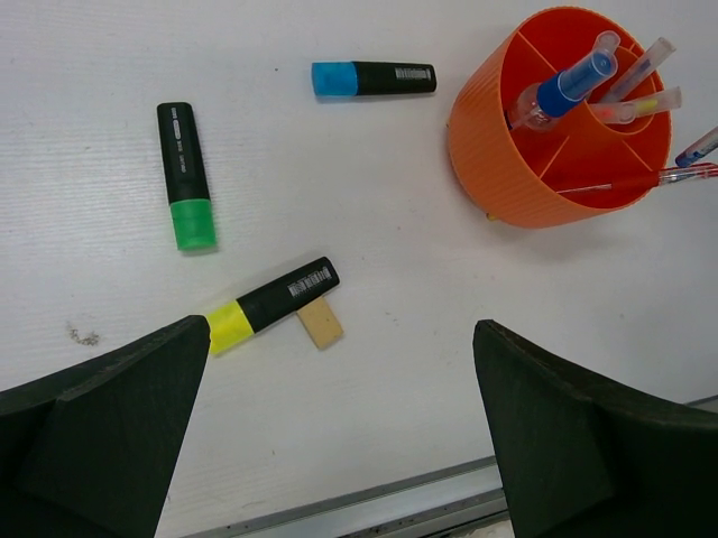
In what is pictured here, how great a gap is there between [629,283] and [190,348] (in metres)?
0.417

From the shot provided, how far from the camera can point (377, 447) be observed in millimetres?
329

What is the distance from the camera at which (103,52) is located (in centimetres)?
30.6

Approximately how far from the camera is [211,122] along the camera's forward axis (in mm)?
321

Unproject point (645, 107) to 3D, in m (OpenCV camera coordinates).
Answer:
(0.188, -0.109, 0.279)

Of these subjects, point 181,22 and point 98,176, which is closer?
point 98,176

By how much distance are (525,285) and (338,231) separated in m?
0.171

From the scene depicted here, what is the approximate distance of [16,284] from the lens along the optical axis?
27.6cm

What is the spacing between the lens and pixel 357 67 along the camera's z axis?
340mm

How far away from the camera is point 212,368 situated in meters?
0.303

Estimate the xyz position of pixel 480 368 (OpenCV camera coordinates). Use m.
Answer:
(0.040, 0.029, 0.140)

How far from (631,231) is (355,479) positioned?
0.343m

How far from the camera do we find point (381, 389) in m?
0.334

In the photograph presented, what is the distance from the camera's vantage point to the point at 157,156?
308mm

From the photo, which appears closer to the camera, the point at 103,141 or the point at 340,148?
the point at 103,141

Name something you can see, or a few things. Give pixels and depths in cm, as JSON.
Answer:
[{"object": "thin red pen", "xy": [634, 182], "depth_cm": 30.9}, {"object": "blue-capped highlighter", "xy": [374, 77], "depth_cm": 34.4}, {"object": "green-capped highlighter", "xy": [183, 174], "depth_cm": 29.7}, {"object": "white table", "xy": [101, 67], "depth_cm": 30.4}, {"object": "orange tub", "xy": [511, 185], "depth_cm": 30.3}, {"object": "yellow-capped highlighter", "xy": [273, 304], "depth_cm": 30.5}]

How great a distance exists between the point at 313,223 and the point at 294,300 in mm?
63

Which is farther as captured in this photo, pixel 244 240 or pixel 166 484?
pixel 244 240
